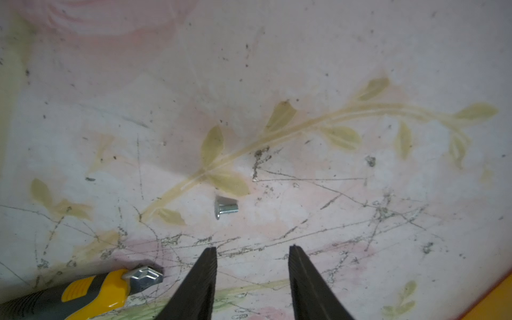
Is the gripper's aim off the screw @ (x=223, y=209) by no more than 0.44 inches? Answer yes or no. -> no
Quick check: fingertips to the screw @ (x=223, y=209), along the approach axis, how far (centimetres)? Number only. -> 4
